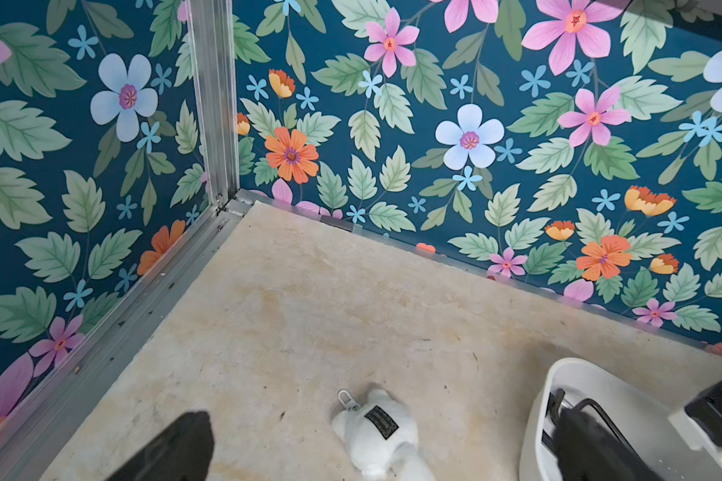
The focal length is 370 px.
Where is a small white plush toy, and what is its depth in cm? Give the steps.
Position in the image: (376, 428)
Opposite edges: (353, 463), (417, 429)
Size in pixels = √((417 − 353)² + (463 − 429)²) = 72 px
True size ≈ 6.5 cm
Depth = focal length × true size / size in pixels = 370 × 6.5 / 72 = 33.4 cm
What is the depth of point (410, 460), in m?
0.324
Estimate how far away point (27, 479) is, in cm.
31.9
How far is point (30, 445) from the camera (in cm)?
32.9
